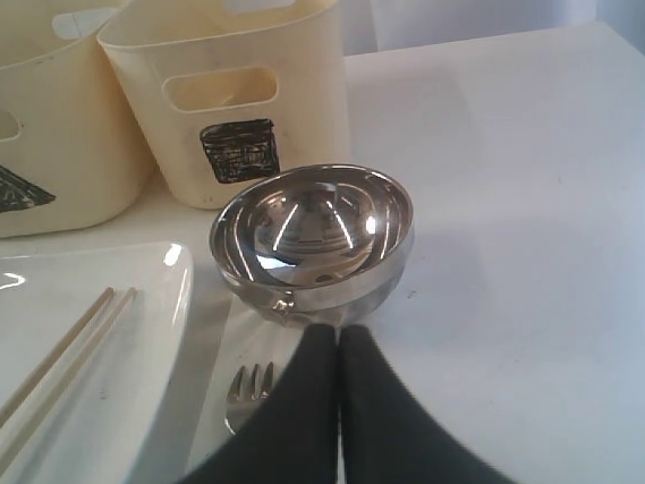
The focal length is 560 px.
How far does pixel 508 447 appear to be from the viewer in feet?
0.928

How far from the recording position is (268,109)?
1.334ft

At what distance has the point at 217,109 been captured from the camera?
404mm

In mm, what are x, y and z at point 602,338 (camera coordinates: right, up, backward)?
(160, -55, -323)

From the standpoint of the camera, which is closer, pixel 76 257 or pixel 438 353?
pixel 438 353

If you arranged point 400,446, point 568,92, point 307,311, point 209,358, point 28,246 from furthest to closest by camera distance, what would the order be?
point 568,92 → point 28,246 → point 209,358 → point 307,311 → point 400,446

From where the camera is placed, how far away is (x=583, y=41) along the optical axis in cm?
65.0

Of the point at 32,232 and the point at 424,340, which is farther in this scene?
the point at 32,232

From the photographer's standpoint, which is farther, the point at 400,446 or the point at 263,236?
the point at 263,236

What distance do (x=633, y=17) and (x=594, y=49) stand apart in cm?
12.8

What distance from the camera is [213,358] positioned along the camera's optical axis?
35.6 centimetres

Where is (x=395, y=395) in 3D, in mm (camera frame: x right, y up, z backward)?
(11, -24, -88)

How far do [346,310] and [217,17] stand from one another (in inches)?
15.65

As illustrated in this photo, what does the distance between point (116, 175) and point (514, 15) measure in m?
0.543

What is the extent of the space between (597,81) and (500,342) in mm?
372

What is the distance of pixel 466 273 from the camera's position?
0.380m

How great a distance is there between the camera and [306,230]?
0.373m

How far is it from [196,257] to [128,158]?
0.372 feet

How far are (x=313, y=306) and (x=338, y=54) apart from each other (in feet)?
0.669

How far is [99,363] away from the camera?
36.5 cm

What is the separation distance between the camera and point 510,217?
420 mm

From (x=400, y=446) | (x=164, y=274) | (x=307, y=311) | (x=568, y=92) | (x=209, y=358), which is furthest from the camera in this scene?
(x=568, y=92)

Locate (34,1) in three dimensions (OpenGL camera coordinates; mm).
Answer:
(-292, 244, -564)
